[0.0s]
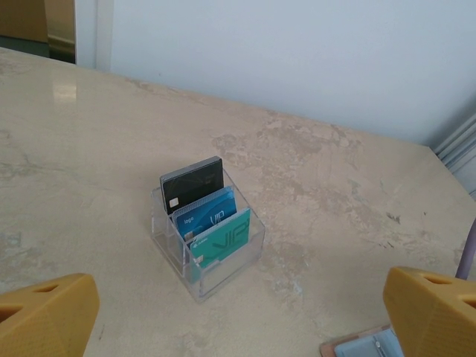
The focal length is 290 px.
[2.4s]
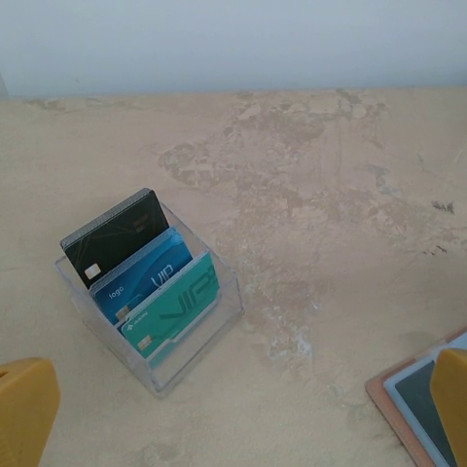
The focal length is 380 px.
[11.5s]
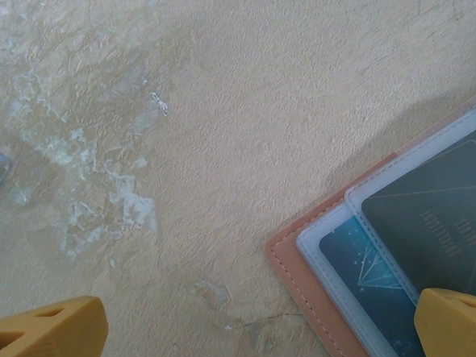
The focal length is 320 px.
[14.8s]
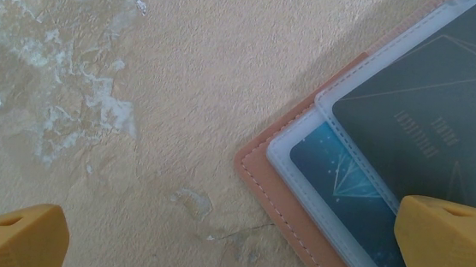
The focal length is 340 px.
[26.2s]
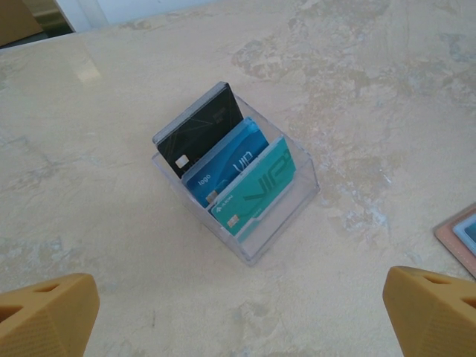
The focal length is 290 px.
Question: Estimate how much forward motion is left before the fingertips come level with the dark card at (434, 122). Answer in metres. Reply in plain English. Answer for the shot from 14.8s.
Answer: The forward offset of the dark card at (434, 122) from the gripper's fingertips along the approach axis is 0.014 metres.

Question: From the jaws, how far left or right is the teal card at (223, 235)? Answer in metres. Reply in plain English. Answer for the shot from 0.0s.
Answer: To line the gripper up with the teal card at (223, 235), it needs to move 0.015 metres to the left.

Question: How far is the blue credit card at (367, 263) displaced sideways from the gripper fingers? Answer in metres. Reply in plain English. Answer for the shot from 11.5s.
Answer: The left/right gap between the gripper fingers and the blue credit card at (367, 263) measures 0.035 metres to the right.

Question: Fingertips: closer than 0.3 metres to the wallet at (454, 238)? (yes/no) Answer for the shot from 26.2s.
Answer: yes

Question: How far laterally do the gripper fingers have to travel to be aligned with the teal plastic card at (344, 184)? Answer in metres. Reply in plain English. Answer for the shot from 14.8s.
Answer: Relative to the jaws, the side-to-side position of the teal plastic card at (344, 184) is 0.035 metres to the right.

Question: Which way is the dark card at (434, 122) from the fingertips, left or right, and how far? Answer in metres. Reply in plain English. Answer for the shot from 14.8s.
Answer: Centering the tool tip on the dark card at (434, 122) calls for a sideways translation of 0.060 metres to the right.

